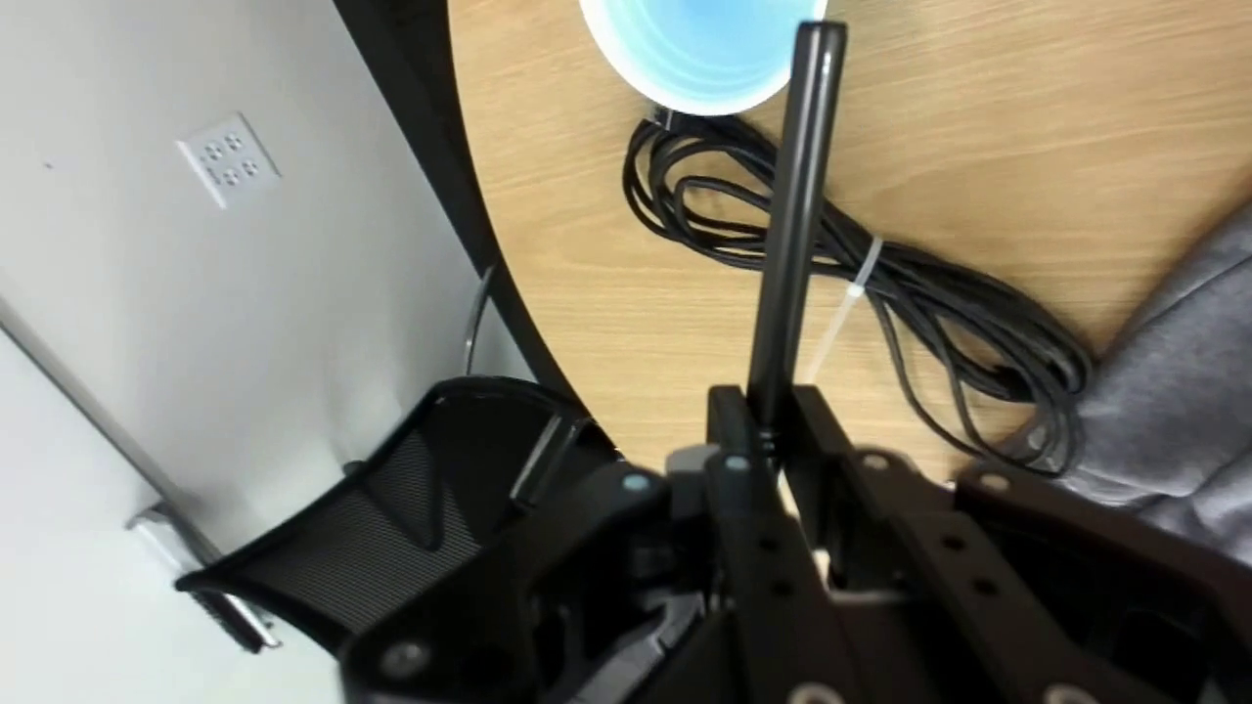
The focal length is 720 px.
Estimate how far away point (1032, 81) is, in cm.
31.9
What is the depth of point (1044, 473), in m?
0.393
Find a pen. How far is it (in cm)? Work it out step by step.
Location: (797, 197)
Opposite edges: (767, 231), (815, 238)
Size in pixels = √((815 - 767)² + (238 - 231)²) = 49 px
Real size ≈ 1.0 cm
Distance = focal length × real size / size in pixels = 720 × 1.0 / 49 = 14.7 cm
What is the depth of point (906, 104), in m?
0.351
